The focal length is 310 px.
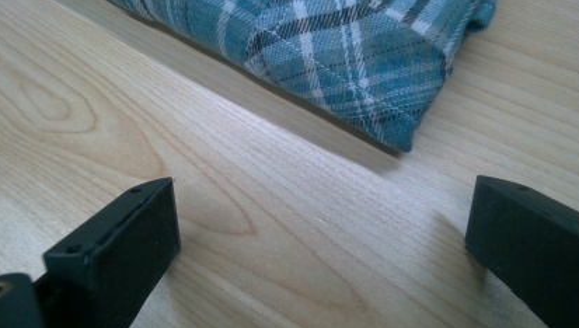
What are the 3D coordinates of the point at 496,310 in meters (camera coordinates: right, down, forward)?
(0.064, 0.045, 0.092)

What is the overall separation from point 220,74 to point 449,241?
0.112 meters

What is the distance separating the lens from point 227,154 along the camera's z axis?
11.8 centimetres

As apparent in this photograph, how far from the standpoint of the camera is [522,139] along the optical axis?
11.8cm

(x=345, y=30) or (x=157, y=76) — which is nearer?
(x=345, y=30)

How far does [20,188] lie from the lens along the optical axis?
0.376 ft

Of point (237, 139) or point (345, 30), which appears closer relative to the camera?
point (345, 30)

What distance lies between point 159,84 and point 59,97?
1.71 inches

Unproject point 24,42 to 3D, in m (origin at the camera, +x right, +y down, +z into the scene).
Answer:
(-0.129, -0.059, 0.148)

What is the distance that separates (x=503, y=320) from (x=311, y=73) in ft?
0.320

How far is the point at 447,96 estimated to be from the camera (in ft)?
0.420

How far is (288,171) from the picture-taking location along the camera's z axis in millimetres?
114

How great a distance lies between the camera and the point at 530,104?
126mm

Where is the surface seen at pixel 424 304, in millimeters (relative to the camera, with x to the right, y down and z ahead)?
(42, 44, 94)

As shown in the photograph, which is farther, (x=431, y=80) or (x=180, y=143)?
(x=180, y=143)

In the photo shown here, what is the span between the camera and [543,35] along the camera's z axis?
5.70 inches

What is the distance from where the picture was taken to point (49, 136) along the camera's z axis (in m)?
0.124

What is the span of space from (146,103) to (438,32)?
116mm

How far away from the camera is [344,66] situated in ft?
0.328

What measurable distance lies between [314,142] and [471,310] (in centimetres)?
7.6

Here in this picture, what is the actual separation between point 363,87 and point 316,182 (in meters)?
0.037
